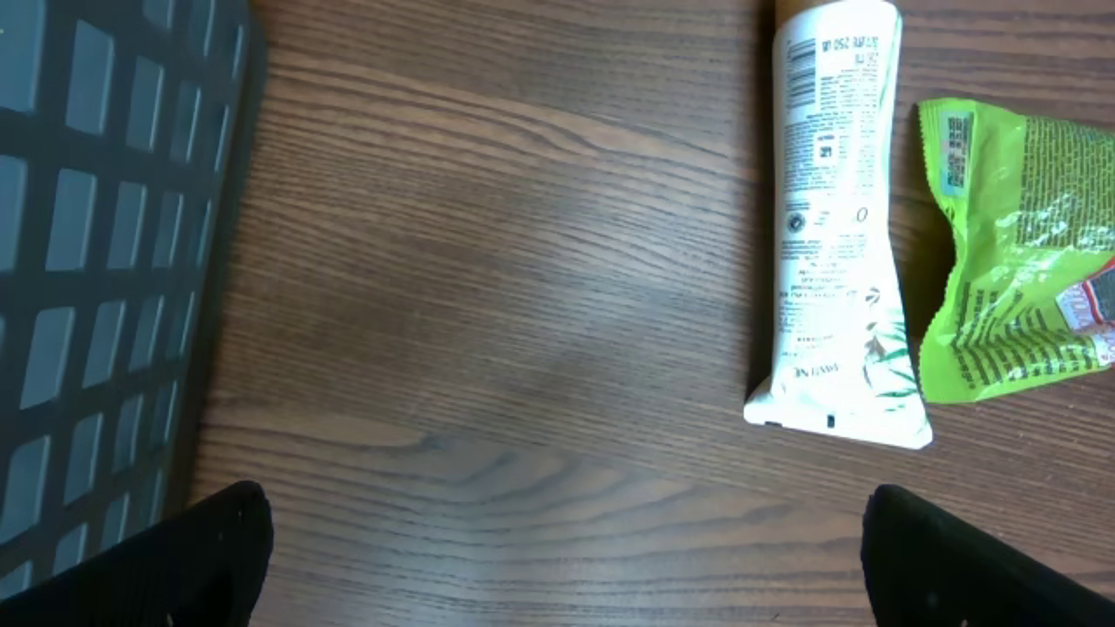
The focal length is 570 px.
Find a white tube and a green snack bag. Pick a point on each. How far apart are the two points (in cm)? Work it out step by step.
White tube: at (838, 391), depth: about 24.1 cm
Green snack bag: at (1020, 337), depth: about 25.5 cm
Offset across the image: about 9.3 cm
Depth offset = 25.5 - 24.1 = 1.4 cm
Distance = sqrt(offset across the image^2 + depth offset^2) = sqrt(9.3^2 + 1.4^2) = 9.4 cm
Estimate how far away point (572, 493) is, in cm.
28.1
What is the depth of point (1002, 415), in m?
0.282
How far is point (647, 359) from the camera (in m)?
0.276
